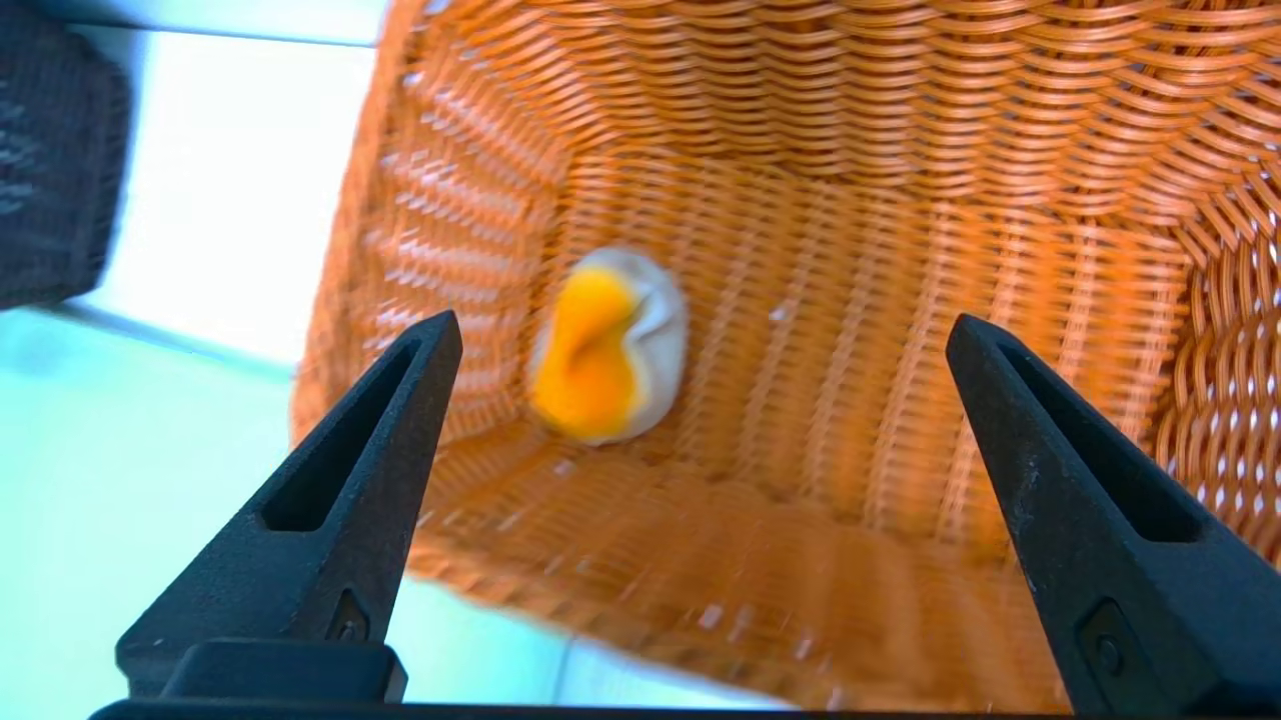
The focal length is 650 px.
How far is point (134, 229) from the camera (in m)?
0.36
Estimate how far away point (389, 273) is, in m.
0.22
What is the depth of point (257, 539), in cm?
7.2
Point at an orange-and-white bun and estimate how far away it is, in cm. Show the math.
Location: (606, 366)
Edges: (578, 439), (650, 260)
Size in the image = √((650 - 578)² + (439 - 260)²) = 193 px
True size ≈ 7.2 cm
Depth = focal length × true size / size in the image = 650 × 7.2 / 193 = 24.2 cm
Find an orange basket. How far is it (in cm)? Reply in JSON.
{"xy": [883, 166], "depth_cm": 22.6}
